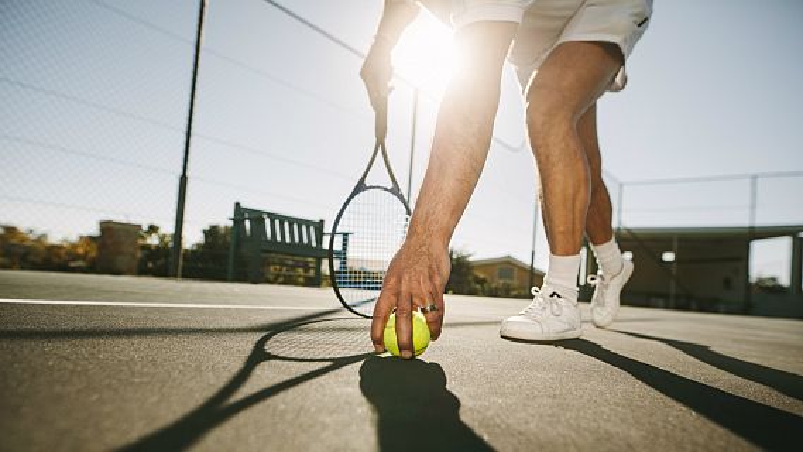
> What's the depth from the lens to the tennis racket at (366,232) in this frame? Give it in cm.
151 centimetres
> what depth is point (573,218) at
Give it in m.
1.29 metres
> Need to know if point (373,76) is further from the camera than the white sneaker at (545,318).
yes
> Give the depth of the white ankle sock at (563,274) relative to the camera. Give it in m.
1.28 metres
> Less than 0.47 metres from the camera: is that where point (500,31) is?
no
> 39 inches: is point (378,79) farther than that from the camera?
yes
